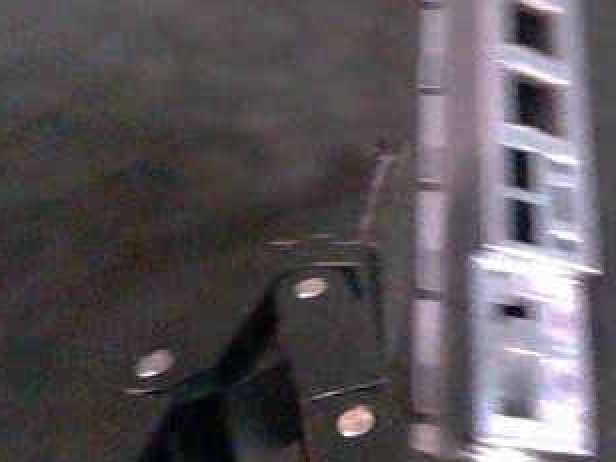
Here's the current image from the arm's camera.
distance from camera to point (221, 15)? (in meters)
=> 0.187 meters
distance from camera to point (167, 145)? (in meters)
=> 0.177 meters
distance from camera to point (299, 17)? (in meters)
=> 0.195 meters
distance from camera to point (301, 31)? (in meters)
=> 0.194 meters
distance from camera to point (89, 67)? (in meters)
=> 0.174 meters
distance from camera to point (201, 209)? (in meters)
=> 0.177 meters
